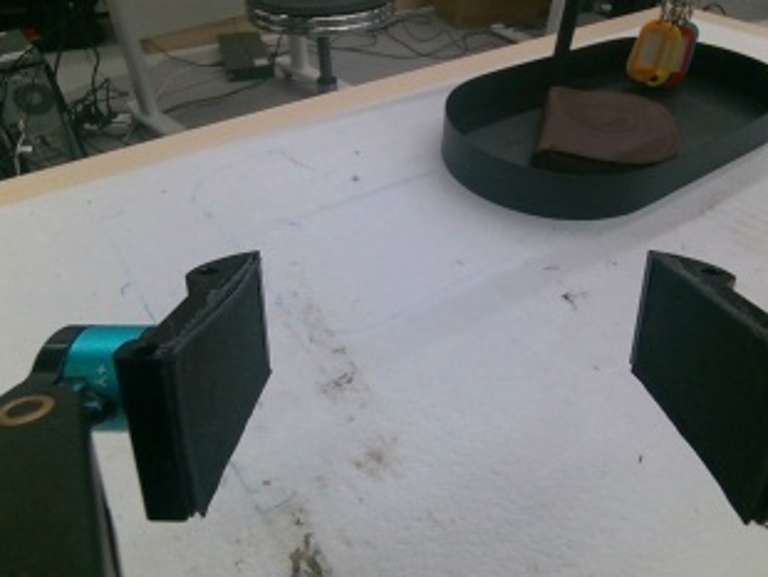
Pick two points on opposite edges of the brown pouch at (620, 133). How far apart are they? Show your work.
True size ≈ 8.3 cm
Edge pixels: (544, 127), (677, 139)
Size in pixels = √((677 - 544)² + (139 - 127)²) = 134 px
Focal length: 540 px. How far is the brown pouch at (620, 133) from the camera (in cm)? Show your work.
Depth = focal length × true size / size in pixels = 540 × 8.3 / 134 = 33.4 cm
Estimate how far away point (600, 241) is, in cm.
30.1
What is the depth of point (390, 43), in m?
2.365
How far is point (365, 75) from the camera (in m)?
2.094
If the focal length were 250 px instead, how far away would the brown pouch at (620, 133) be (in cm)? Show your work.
Depth = focal length × true size / size in pixels = 250 × 8.3 / 134 = 15.5 cm
